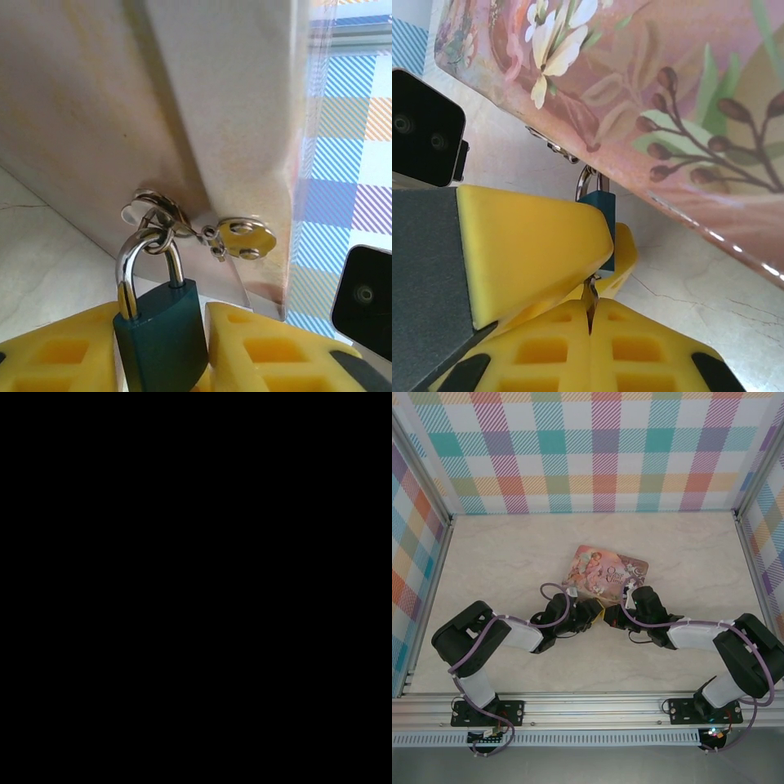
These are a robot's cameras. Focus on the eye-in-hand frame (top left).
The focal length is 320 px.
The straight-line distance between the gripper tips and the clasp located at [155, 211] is 3.3 centimetres.
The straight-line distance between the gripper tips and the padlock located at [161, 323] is 1.8 centimetres.
